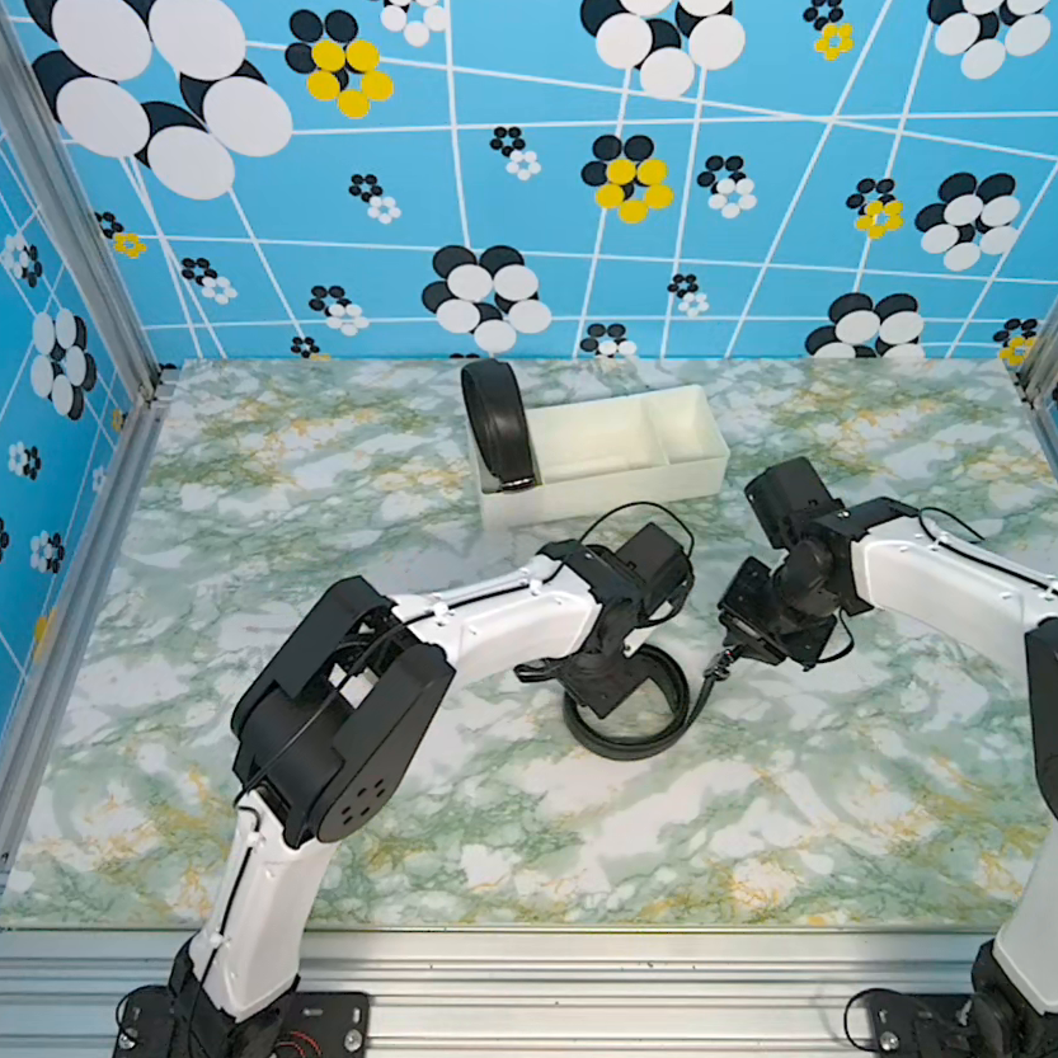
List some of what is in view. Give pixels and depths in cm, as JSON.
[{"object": "long black leather belt", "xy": [503, 447], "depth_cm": 97.5}, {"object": "white compartment storage tray", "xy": [636, 451], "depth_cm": 113.5}]
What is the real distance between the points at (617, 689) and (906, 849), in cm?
30.0
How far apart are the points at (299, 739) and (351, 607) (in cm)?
7.8
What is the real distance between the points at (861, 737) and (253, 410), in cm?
80.9
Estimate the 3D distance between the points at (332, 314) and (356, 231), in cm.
14.5
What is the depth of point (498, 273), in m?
1.156
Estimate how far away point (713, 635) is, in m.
0.991
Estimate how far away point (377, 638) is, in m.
0.563
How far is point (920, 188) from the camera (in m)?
1.060
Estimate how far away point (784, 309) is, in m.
1.194
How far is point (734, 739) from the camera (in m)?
0.921
